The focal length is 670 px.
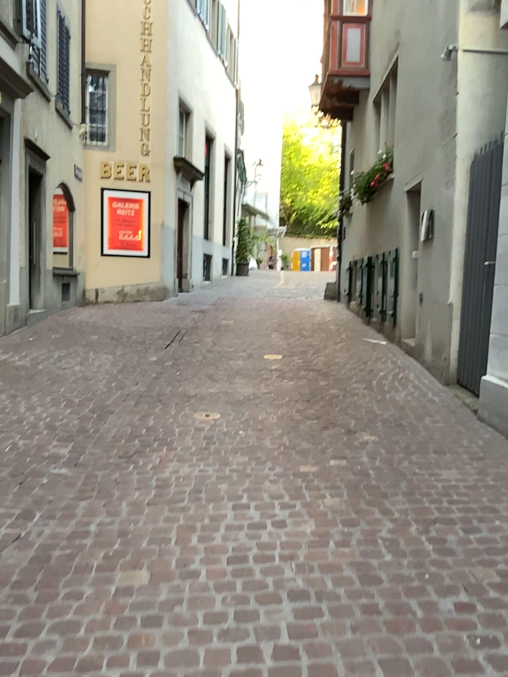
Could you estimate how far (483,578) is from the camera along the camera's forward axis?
2.53 m

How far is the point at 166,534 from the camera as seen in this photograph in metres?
2.99

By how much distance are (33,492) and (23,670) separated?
59.0 inches

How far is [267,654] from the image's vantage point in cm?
209

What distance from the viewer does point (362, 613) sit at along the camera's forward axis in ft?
7.55

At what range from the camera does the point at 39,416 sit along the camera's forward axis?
4841 mm

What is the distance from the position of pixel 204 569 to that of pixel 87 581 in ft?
1.47

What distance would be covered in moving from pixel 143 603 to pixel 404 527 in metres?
1.22

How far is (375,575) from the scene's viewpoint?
2.57 metres

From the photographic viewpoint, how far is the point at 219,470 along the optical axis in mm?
3820

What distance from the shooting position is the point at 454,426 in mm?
4718

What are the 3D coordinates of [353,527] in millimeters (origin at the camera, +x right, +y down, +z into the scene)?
(447, 853, 3006)

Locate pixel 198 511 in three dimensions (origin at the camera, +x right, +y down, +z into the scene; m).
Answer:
(-0.27, 0.83, 3.23)

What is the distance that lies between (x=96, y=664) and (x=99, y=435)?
8.13 ft

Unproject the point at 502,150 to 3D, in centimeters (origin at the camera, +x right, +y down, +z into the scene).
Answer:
(174, -132, 468)

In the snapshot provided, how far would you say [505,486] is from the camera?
11.5 ft
